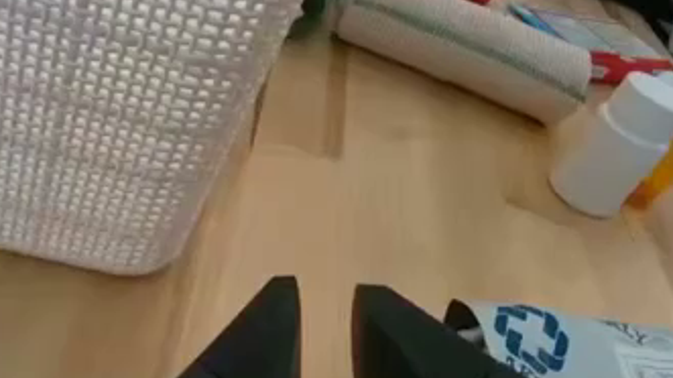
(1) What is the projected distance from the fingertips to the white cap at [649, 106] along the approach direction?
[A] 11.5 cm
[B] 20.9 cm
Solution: [B]
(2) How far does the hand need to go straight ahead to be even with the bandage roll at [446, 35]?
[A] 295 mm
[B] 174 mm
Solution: [A]
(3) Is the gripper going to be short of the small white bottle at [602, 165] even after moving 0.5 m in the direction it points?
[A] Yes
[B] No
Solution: [B]
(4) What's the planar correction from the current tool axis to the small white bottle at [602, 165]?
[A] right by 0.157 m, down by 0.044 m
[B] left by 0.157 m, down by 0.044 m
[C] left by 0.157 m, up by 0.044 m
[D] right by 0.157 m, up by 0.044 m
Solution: [A]
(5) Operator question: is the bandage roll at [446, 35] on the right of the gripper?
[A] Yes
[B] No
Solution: [A]
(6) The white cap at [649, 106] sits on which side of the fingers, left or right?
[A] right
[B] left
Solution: [A]
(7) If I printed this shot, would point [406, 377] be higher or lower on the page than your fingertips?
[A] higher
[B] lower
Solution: [B]
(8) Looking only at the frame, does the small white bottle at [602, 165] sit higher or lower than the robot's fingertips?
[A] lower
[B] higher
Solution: [B]
